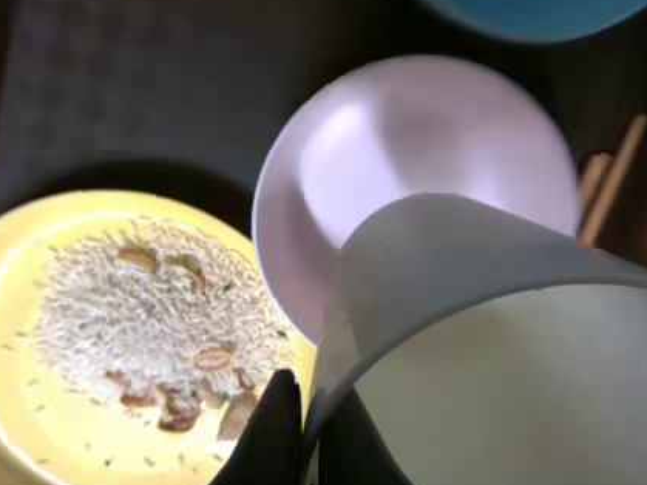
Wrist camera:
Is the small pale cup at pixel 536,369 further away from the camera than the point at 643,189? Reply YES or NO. NO
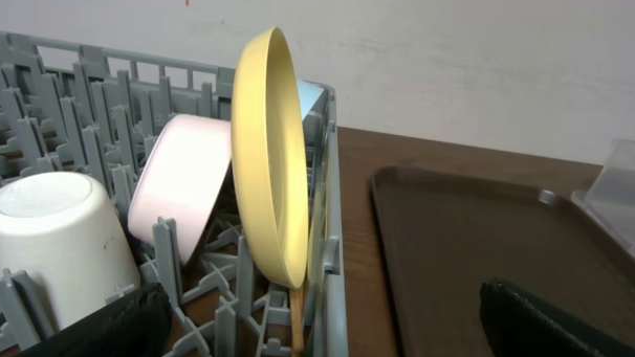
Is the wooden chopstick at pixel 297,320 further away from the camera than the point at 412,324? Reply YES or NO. NO
